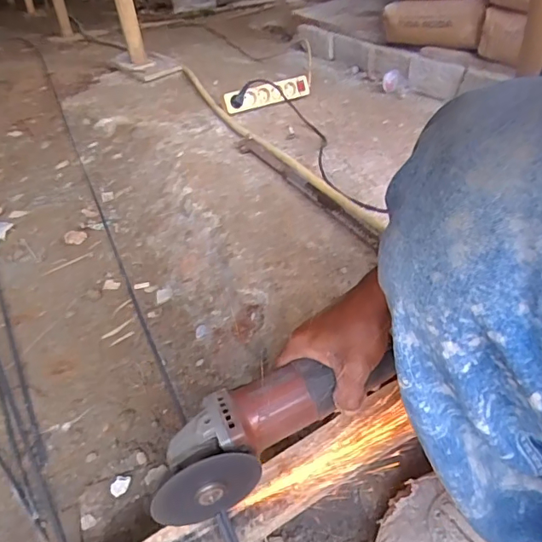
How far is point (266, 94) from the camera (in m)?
1.438
